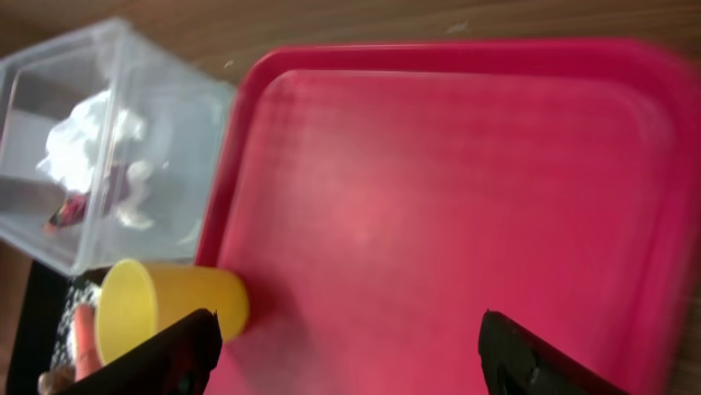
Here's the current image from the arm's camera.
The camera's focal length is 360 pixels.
- The spot at pixel (144,114) — depth? Report lengths in cm. Just the number.
= 26.2
- need distance the spot at pixel (474,108) to the spot at pixel (279,258)
Report lengths in cm. Just the number.
= 17.4
- Is the spot at pixel (279,258) more in the foreground than the spot at pixel (474,108)?
= no
- What's the camera's distance to the spot at pixel (59,327)? Report lengths in cm. Just the number.
= 46.3
- What's the distance to the spot at pixel (467,173) from the camera position? Report lengths in cm. Just the number.
= 20.6
- The spot at pixel (356,171) to the spot at pixel (467,173), how far? Report lengths in cm. Just the number.
= 7.6
- What's the z-distance of the spot at pixel (356,171) from the camera? Report lengths in cm. Just the number.
= 24.7
